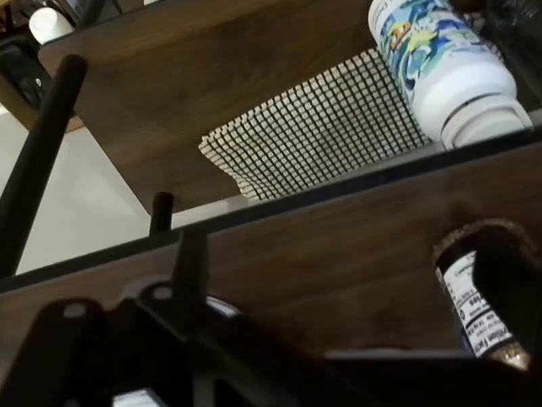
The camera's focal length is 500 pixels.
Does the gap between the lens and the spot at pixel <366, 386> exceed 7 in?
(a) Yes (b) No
(b) No
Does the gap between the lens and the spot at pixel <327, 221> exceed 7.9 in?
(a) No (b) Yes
(b) Yes
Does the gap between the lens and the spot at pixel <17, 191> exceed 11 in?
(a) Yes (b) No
(a) Yes
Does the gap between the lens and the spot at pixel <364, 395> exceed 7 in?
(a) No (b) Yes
(a) No
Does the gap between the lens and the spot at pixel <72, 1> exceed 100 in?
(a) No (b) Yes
(a) No
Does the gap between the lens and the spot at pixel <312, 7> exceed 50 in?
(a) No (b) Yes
(a) No
